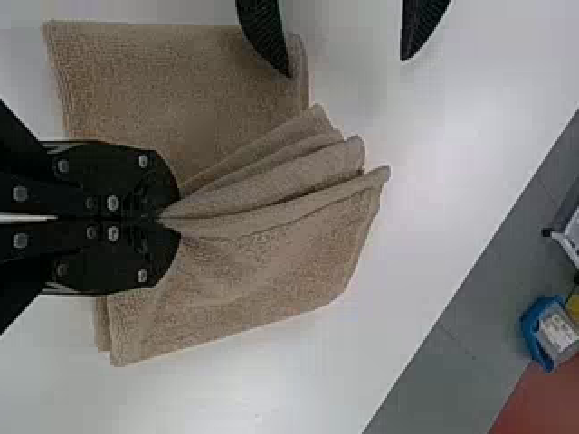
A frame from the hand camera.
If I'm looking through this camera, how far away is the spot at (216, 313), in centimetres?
about 31.0 centimetres
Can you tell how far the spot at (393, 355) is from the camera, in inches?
about 16.2 inches
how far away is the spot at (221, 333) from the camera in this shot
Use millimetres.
about 318 millimetres
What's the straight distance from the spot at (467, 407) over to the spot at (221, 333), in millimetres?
about 1785 millimetres
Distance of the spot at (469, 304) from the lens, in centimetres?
about 161.7 centimetres
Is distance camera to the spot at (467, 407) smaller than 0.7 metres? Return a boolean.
false
